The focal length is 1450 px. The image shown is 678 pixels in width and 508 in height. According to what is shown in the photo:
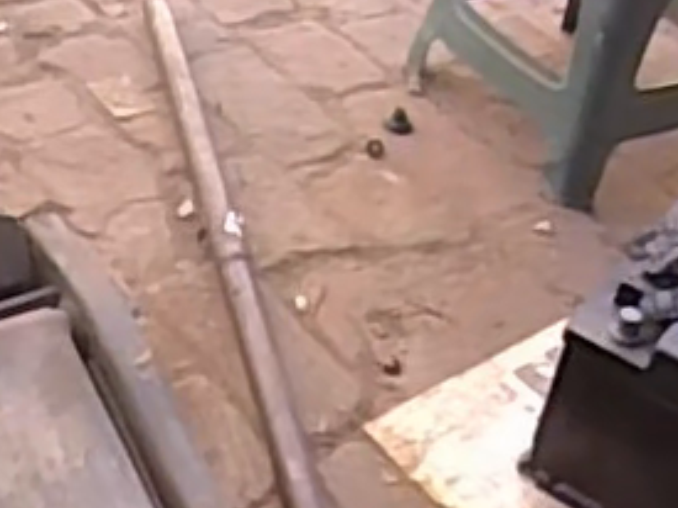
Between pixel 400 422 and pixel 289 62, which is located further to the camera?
pixel 289 62

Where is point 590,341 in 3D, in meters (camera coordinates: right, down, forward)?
(0.184, 0.064, 1.086)

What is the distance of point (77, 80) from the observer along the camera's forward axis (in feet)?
4.91

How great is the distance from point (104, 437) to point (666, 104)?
0.76 m

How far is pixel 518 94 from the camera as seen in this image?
4.898 ft

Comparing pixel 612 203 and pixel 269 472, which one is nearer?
pixel 269 472

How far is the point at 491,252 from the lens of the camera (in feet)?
4.55

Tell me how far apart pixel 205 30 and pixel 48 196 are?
34.8 centimetres

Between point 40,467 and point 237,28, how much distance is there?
2.478ft

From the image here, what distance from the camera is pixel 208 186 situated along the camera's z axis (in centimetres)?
137.7

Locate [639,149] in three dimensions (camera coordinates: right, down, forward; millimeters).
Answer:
(303, -106, 1493)

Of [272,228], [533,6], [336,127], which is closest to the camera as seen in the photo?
[272,228]

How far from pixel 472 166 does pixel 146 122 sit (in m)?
0.33

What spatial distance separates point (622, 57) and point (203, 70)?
0.44 m

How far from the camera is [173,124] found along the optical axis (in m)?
1.45

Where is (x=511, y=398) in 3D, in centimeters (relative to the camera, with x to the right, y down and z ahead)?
(14.5, 12.1, 124.0)

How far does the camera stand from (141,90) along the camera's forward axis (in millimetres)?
1492

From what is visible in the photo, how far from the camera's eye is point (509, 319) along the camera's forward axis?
132.8 centimetres

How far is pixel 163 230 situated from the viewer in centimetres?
133.5

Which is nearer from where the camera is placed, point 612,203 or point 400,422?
point 400,422

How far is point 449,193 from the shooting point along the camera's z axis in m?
1.45

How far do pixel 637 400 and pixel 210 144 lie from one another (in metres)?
0.54

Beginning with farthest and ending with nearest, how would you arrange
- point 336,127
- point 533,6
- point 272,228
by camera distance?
point 533,6
point 336,127
point 272,228
